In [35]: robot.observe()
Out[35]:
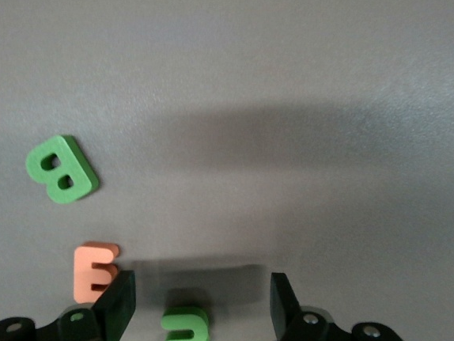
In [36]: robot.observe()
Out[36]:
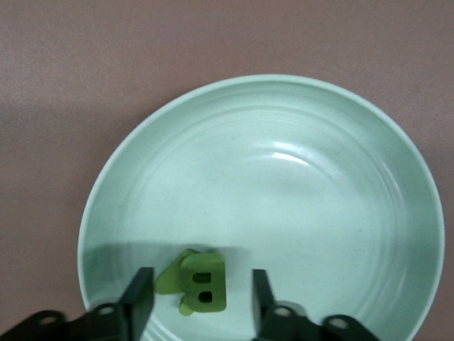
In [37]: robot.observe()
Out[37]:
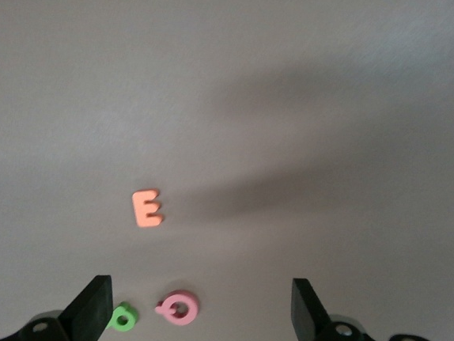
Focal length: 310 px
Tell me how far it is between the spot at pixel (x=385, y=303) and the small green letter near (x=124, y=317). 0.248 m
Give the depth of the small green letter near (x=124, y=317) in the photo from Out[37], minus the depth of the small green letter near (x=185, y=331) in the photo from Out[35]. 0.126 m
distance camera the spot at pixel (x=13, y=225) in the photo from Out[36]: 0.175 m
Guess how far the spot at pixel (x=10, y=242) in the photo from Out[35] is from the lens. 0.157 m
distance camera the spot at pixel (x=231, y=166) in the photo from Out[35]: 0.154 m
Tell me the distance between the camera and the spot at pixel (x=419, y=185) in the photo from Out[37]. 0.258 m
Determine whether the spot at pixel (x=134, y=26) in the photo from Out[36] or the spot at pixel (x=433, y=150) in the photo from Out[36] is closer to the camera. the spot at pixel (x=134, y=26) in the photo from Out[36]
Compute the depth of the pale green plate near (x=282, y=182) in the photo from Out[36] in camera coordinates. 0.181 m
